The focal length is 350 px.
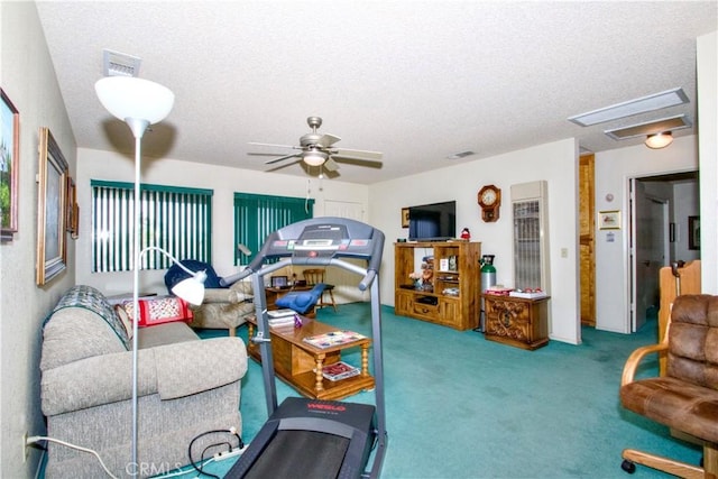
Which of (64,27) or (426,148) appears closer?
(64,27)

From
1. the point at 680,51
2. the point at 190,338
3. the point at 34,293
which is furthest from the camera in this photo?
the point at 190,338

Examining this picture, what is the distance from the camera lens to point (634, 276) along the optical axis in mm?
4551

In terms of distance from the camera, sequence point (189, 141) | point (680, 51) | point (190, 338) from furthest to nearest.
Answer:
point (189, 141) → point (190, 338) → point (680, 51)

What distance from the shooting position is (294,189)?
6.13 metres

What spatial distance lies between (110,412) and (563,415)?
108 inches

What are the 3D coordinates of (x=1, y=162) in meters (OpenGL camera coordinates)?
(-1.24, 0.27, -1.22)

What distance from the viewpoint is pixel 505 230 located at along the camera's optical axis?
4754 millimetres

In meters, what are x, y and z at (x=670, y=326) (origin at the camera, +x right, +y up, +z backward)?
(1.86, -0.52, -2.10)

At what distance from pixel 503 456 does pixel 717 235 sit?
177 cm

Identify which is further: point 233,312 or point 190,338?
point 233,312

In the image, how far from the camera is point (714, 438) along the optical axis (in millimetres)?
1479

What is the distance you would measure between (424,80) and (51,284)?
2.97 metres

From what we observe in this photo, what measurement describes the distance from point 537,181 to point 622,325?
7.23ft

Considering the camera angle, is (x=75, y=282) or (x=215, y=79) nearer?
(x=215, y=79)

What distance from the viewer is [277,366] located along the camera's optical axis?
10.5 ft

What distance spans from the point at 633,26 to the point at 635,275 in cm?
370

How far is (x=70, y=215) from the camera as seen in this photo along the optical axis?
326 centimetres

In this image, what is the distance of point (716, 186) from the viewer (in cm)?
202

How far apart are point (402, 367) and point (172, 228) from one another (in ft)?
12.3

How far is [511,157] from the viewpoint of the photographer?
4.67 meters

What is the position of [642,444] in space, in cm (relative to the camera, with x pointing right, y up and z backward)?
(168, -122, -209)

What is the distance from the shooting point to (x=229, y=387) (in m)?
2.04
